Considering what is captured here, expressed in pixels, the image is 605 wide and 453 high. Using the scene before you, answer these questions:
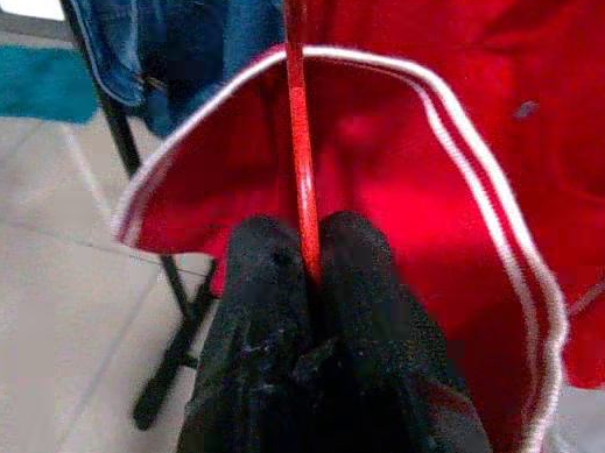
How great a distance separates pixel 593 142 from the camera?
0.855 feet

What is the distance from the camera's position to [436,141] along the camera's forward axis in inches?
4.64

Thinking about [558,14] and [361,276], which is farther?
[558,14]

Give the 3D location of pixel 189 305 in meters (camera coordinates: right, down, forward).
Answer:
(-0.188, 0.132, 0.785)

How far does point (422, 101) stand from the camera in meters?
0.113

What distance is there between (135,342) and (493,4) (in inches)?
30.22

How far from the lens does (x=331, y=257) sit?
79 mm

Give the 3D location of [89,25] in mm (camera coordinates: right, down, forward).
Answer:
(-163, -155, 346)

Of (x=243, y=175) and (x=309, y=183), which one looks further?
(x=243, y=175)

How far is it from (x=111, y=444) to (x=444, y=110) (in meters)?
0.786

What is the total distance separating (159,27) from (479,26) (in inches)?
7.62

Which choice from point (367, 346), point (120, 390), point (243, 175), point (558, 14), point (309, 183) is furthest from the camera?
point (120, 390)

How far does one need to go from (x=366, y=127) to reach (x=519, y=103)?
194mm

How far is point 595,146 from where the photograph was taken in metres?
0.261

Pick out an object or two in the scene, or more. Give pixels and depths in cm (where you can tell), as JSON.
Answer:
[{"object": "white-striped collar", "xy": [465, 163], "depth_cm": 11.6}, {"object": "thin red hanger", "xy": [299, 105]}]

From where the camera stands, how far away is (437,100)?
0.112 metres

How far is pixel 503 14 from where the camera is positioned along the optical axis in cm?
25.5

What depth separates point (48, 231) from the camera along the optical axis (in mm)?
969
